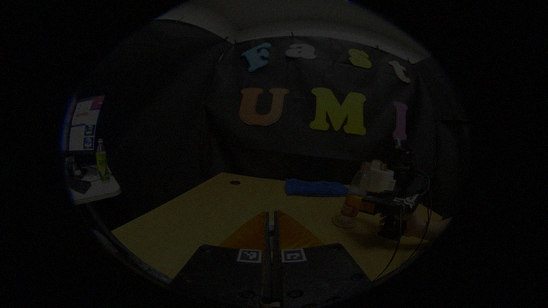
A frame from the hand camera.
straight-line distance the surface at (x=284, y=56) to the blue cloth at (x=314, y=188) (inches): 39.9
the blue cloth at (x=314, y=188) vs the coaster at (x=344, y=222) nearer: coaster
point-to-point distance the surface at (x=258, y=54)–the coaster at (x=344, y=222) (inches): 49.9
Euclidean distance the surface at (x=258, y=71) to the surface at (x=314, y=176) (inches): 34.6
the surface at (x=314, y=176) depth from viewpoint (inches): 27.5
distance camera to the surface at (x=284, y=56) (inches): 29.4
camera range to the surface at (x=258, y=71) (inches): 31.1
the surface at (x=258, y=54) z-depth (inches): 31.0
